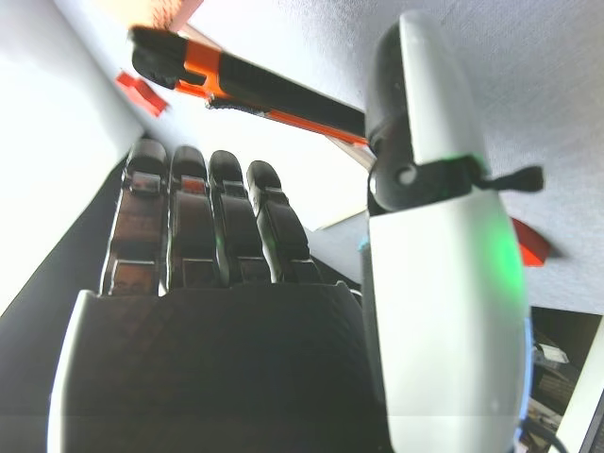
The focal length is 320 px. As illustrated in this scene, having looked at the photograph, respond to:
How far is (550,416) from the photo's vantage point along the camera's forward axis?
1.480 meters
